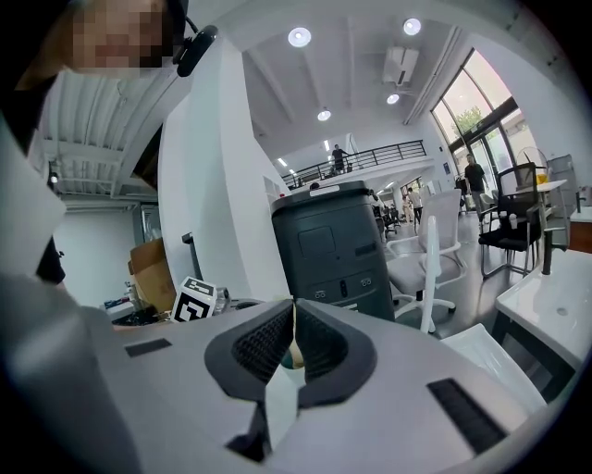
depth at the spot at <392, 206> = 5.3 meters.
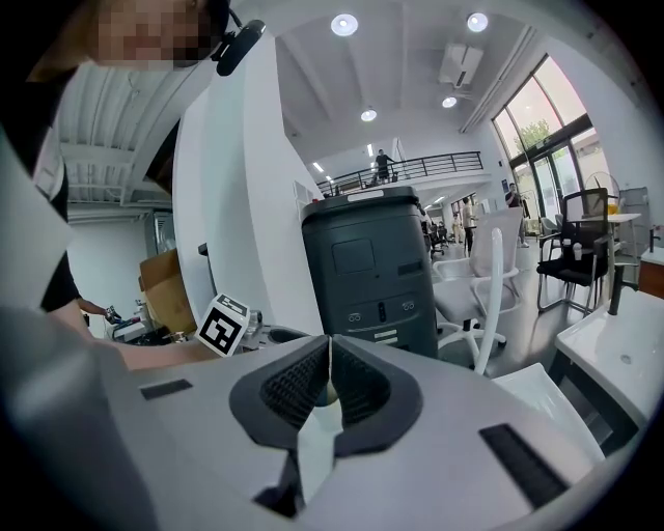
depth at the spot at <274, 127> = 0.4 meters.
